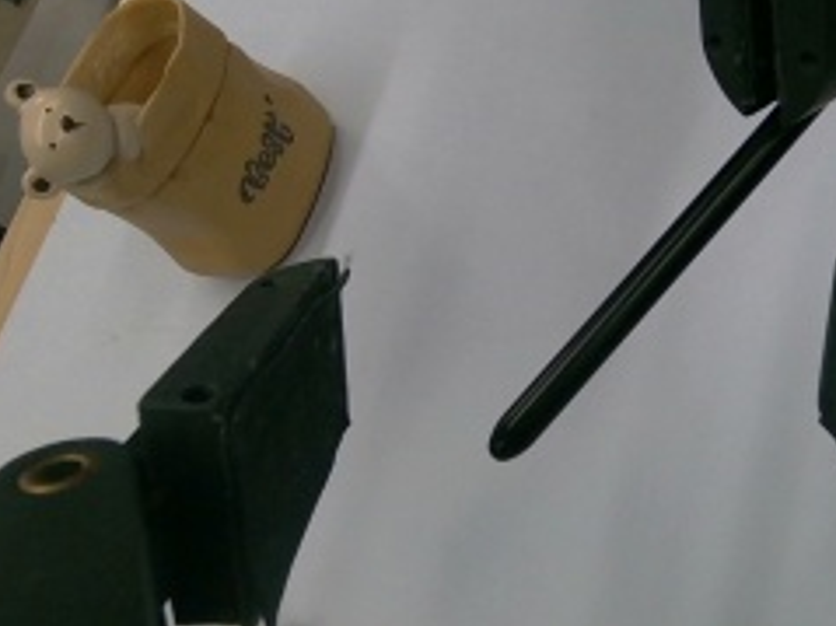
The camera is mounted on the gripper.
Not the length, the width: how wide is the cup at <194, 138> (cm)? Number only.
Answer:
10
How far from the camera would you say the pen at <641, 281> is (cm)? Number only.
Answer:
11
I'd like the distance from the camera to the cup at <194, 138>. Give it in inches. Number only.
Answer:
10
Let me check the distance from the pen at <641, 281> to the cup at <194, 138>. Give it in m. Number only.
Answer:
0.19
